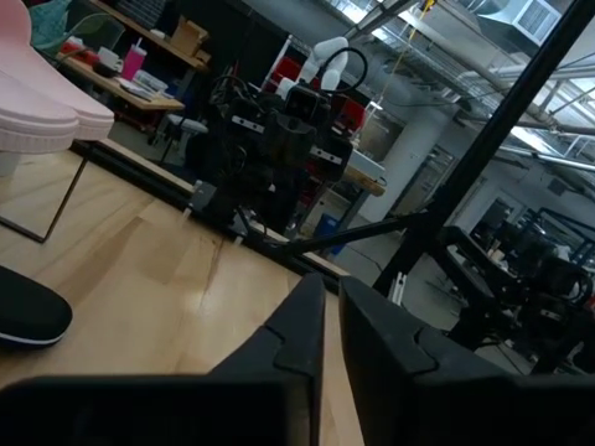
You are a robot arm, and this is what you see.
**Need the closer of the point at (190, 52) and the point at (555, 31) to the camera.
(A) the point at (190, 52)
(B) the point at (555, 31)**
(B) the point at (555, 31)

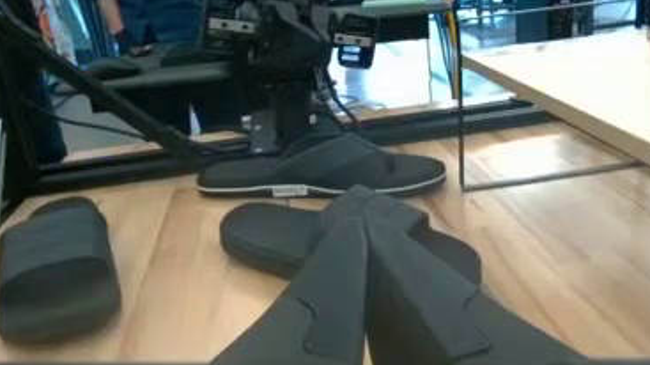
**Need the closer of the point at (537, 29) and the point at (372, 270) to the camera.
(A) the point at (537, 29)
(B) the point at (372, 270)**
(B) the point at (372, 270)

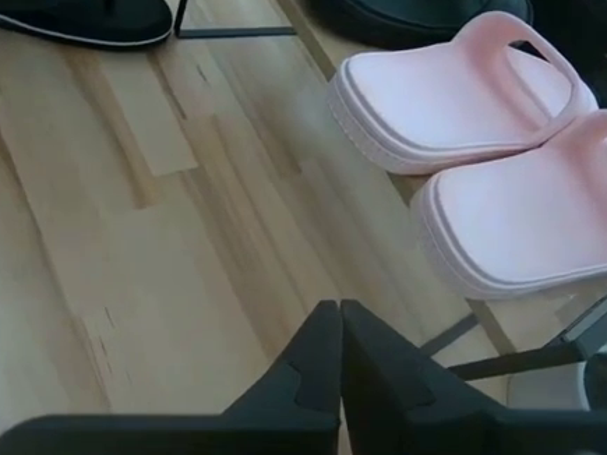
**Need the closer of the point at (353, 81) and the point at (145, 426) to the camera.
(A) the point at (145, 426)
(B) the point at (353, 81)**
(A) the point at (145, 426)

